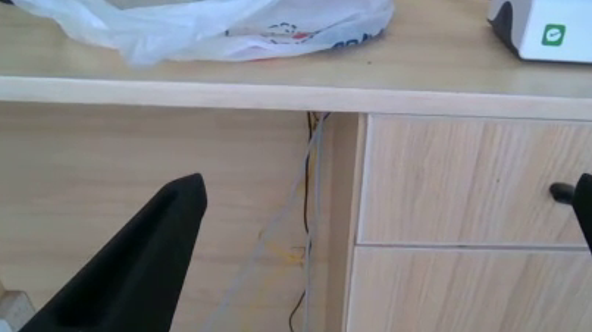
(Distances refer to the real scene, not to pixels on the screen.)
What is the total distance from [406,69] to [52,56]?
273 mm

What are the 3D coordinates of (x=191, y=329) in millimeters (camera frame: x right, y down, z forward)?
(-266, 425, 1237)

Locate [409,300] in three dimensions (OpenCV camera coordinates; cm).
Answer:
(12.0, 14.4, 48.8)

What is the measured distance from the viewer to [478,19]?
19.30 inches

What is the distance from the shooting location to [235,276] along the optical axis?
1127 millimetres

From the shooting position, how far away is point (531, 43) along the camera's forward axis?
0.390 meters

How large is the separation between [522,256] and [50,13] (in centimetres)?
43.8

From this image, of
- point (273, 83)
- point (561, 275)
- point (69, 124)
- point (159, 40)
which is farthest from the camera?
point (69, 124)

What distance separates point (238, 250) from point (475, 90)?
31.79 inches

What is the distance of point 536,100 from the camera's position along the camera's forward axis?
0.347 metres

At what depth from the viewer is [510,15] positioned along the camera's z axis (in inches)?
16.53

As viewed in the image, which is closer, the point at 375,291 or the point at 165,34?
the point at 165,34

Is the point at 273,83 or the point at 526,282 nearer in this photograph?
the point at 273,83

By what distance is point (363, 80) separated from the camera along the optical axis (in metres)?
0.365

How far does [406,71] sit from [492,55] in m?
0.093

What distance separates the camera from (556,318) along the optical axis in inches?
19.62

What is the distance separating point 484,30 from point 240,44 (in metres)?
0.246

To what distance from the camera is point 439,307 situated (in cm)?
49.2

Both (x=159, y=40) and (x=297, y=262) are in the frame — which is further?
(x=297, y=262)

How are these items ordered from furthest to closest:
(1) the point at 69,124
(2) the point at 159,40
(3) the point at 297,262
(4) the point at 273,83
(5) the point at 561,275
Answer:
(3) the point at 297,262 → (1) the point at 69,124 → (5) the point at 561,275 → (4) the point at 273,83 → (2) the point at 159,40

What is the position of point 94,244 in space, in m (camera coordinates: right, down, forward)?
(-0.441, 0.179, 1.107)

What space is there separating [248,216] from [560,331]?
0.653m

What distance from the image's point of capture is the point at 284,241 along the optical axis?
1045 mm
